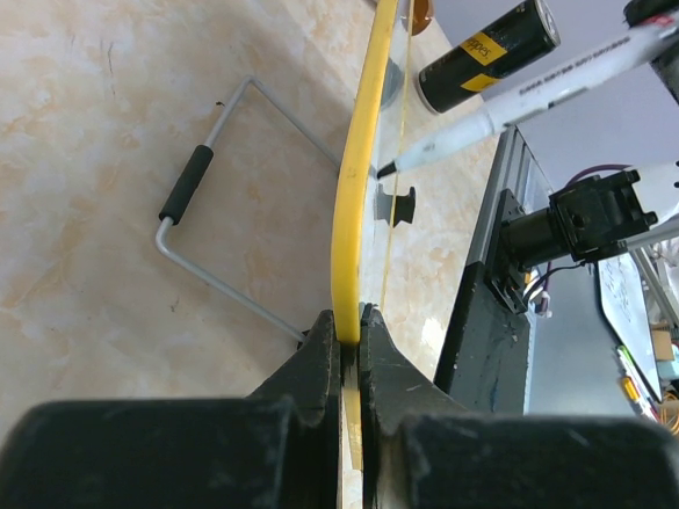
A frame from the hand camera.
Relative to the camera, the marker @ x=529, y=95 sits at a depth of 0.13 metres.
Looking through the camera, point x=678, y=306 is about 1.32 metres away.
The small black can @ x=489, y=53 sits 0.47 metres from the camera.
